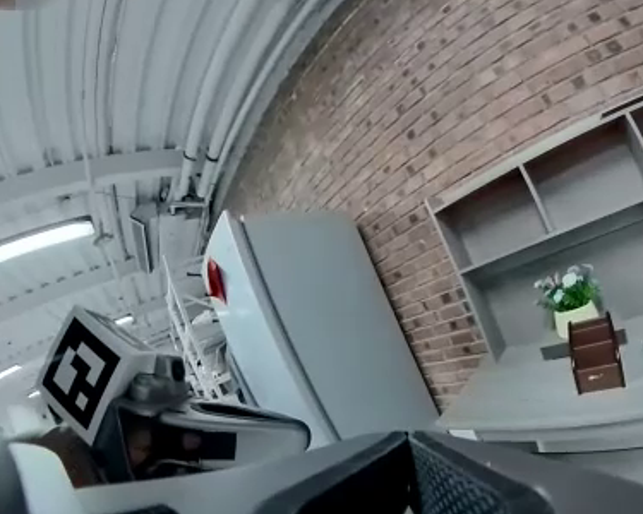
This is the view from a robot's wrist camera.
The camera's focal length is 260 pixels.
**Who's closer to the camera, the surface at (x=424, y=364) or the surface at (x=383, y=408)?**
The surface at (x=383, y=408).

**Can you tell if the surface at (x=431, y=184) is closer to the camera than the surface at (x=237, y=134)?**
Yep.

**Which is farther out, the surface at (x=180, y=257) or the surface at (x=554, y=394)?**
The surface at (x=180, y=257).

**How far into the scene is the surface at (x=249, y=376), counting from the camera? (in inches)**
42.4 inches.

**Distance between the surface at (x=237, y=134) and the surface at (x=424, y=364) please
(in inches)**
80.1 inches.

